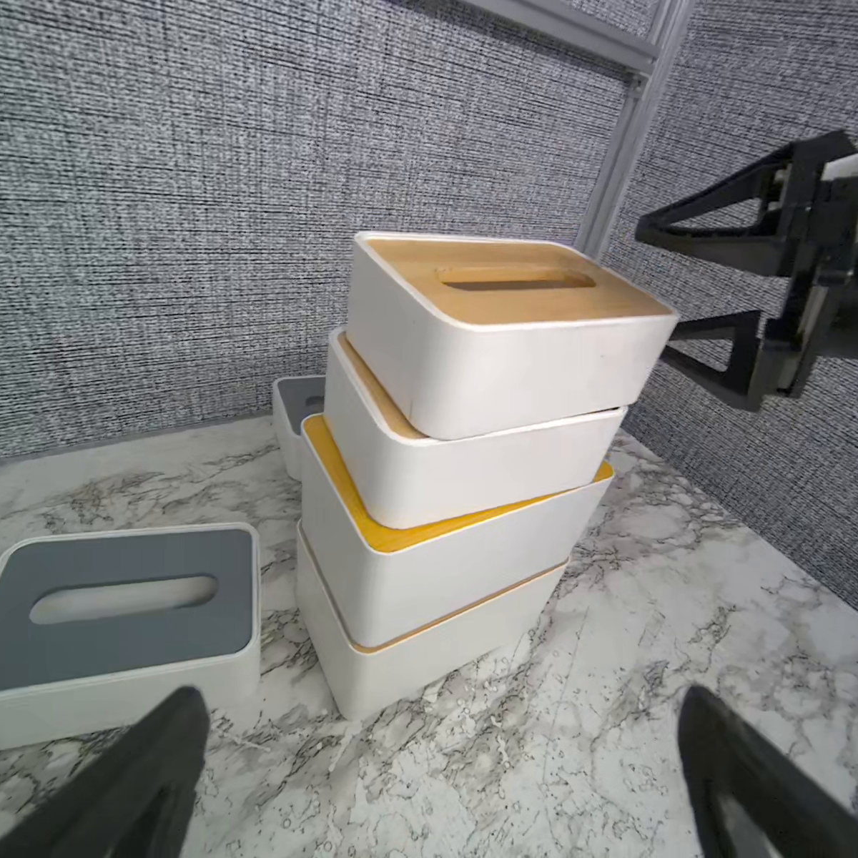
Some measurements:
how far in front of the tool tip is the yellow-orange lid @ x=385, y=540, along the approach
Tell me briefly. 15.1 cm more.
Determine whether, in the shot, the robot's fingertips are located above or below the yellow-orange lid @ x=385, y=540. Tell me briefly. The robot's fingertips appear below the yellow-orange lid @ x=385, y=540 in the shot.
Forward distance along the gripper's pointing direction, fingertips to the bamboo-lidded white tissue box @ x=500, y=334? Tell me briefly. About 15.0 cm.
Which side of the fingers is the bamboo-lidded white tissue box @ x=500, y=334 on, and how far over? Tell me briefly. Close to 3.1 cm right.
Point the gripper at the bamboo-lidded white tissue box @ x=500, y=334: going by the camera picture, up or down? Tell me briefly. The gripper should go up.
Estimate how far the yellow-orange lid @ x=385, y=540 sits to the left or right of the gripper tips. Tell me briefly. Close to 2.5 cm left.
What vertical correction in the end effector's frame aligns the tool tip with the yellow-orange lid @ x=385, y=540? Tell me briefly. It's 8.0 cm down in the gripper's frame.
